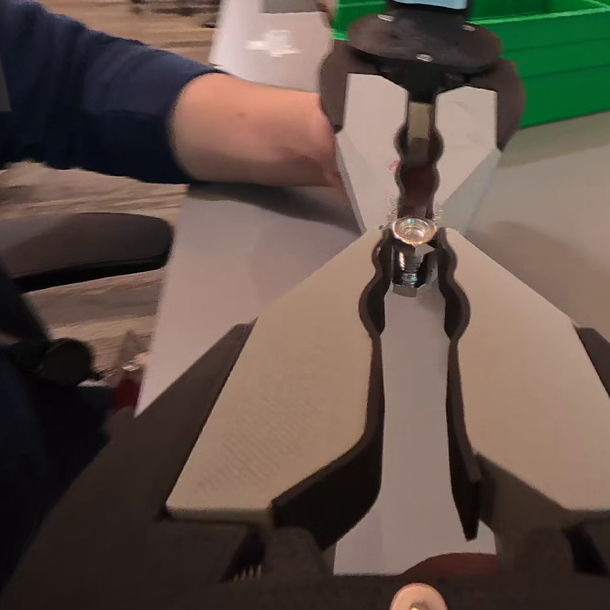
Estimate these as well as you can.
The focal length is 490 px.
At what distance from the camera does the spot at pixel (571, 55) appear, in cm?
38.3 centimetres
Can you see whether the spot at pixel (605, 206) or the spot at pixel (163, 111) is farther from the camera?
the spot at pixel (163, 111)
Give me the difference in range between the spot at pixel (557, 236) and the spot at pixel (489, 405), the first being farther. Report lengths in cm.
23.3 centimetres
What's the range from the camera to the spot at pixel (66, 9), in cm?
416.8 centimetres
Under 20 centimetres from the camera, the spot at pixel (540, 129)?
nope
Measure how far the spot at pixel (489, 405) and the spot at pixel (605, 206) are from each other. Report lengths in cm.
33.1 centimetres
